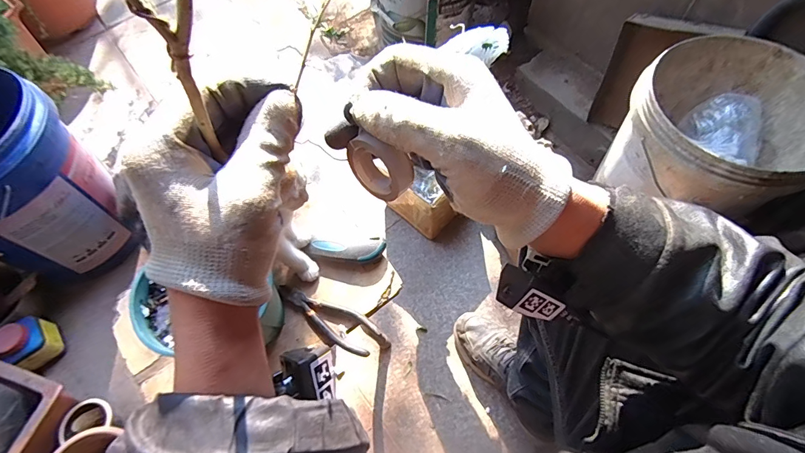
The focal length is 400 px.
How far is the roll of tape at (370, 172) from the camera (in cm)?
25.0
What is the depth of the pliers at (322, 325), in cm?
52.4
